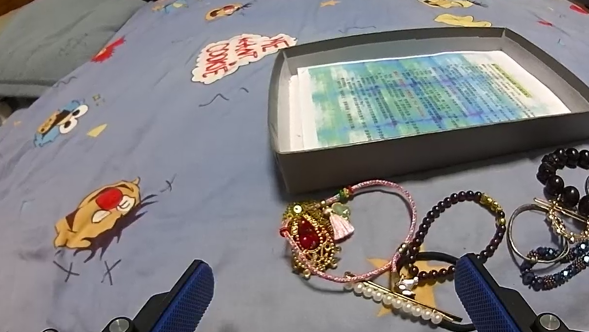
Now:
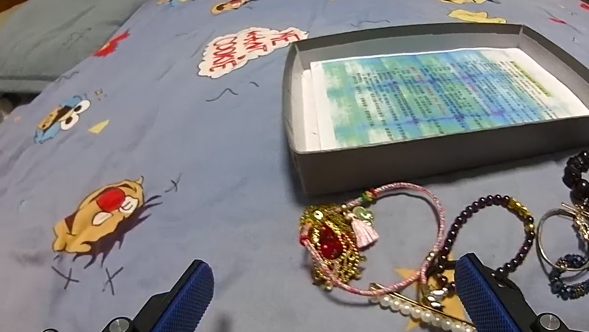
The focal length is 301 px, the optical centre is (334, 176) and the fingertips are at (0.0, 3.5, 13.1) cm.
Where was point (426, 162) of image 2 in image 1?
[402, 161]
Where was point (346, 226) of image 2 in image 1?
[324, 220]
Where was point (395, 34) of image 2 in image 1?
[380, 39]
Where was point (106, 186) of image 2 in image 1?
[104, 186]
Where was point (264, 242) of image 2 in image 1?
[250, 234]
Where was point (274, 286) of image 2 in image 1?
[257, 275]
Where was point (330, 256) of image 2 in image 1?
[309, 247]
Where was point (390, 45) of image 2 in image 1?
[374, 50]
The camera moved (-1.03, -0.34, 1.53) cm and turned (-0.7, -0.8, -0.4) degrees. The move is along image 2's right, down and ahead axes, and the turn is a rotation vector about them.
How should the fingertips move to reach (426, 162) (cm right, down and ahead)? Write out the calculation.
Match in image 1: (402, 161)
Lens distortion: too large to triangulate
Estimated depth: about 17.8 cm
Right of the camera: about 5.6 cm
Down from the camera: about -0.9 cm
Offset = (right, down, depth) - fingertips = (5.6, -0.9, 17.8) - (0.0, 3.5, 13.1) = (5.6, -4.4, 4.7) cm
Between the fingers? no
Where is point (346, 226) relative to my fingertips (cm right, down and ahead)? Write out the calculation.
Match in image 1: (324, 220)
Lens distortion: small
Corrected for the turn = (324, 220) rotated by (0.7, 0.8, 0.4) degrees = (328, 216)
Shift in x = 328 - 346 = -18 px
Pixels from centre = 328 - 334 = -6 px
Depth = (focal length * move right - pixels from centre * move ahead) / shift = (301 * (-1.03) - (-6) * 1.53) / (-18) = (-310.03 - (-9.18)) / (-18) = -300.85 / (-18) = 16.7 cm
Right of the camera = (x - centre x) * depth / focal length = (346 - 334) * 16.7 / 301 = 0.7 cm
Down from the camera = (y - centre y) * depth / focal length = (226 - 176) * 16.7 / 301 = 2.8 cm
Offset = (right, down, depth) - fingertips = (0.7, 2.8, 16.7) - (0.0, 3.5, 13.1) = (0.7, -0.7, 3.6) cm
Between the fingers? no
